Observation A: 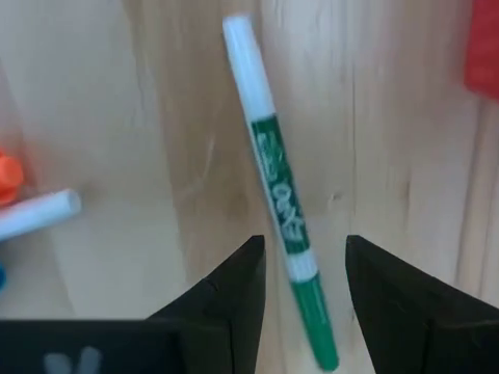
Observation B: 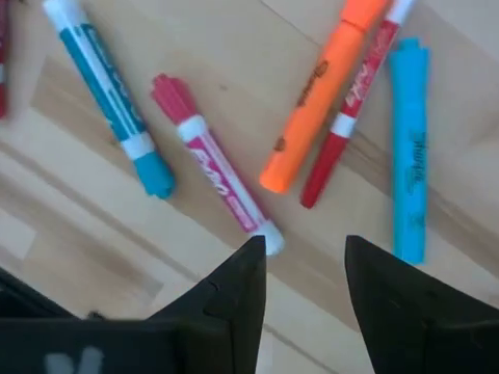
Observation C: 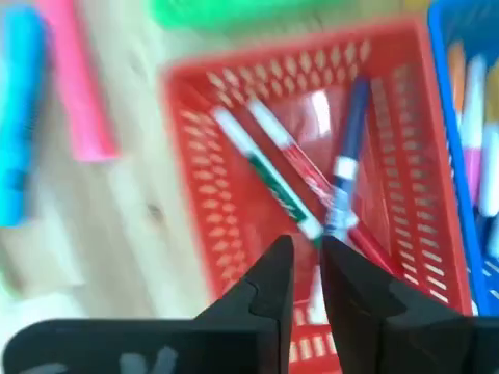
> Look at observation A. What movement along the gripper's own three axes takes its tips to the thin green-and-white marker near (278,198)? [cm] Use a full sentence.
To touch the thin green-and-white marker near (278,198), the robot must shift its gripper 0.9 cm left, 1.3 cm up and 1.0 cm forward.
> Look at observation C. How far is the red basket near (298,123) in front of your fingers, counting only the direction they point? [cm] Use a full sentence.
The axial distance from the jaws to the red basket near (298,123) is 10.1 cm.
